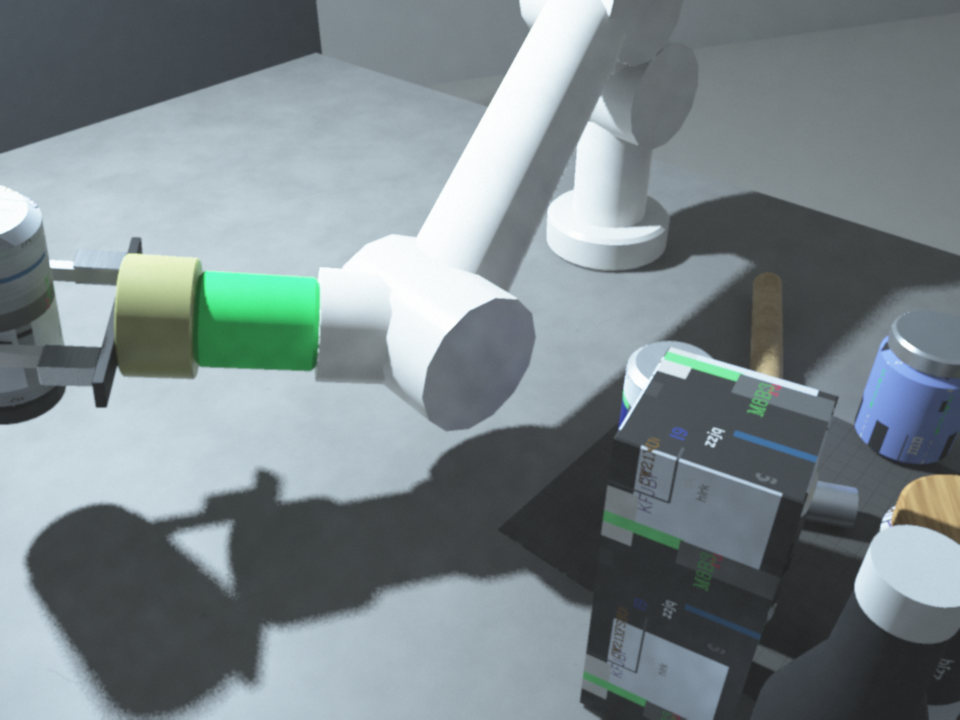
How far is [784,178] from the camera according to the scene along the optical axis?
249.7 centimetres

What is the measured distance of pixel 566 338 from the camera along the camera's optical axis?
2.399ft

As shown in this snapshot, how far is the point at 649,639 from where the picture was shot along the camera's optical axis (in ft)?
1.321

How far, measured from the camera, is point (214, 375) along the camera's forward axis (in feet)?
2.266

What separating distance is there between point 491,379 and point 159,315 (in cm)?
19.5

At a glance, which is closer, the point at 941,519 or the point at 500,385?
the point at 941,519

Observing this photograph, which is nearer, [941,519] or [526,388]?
[941,519]

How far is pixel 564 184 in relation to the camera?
3.173 ft

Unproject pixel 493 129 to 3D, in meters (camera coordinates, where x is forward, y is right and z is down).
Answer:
(0.582, 0.009, -0.157)

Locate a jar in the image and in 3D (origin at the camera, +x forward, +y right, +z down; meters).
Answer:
[914,390], at (0.568, 0.289, 0.020)

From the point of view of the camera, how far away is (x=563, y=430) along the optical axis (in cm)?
63.8

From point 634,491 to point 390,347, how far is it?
19.6 cm

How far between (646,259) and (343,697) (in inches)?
19.93

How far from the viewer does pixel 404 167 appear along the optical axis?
39.47 inches

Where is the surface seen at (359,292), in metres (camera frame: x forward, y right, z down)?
(0.503, -0.071, -0.040)

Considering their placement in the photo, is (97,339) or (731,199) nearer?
(97,339)

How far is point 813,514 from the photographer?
55.1 centimetres

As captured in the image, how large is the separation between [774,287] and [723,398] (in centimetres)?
42.1
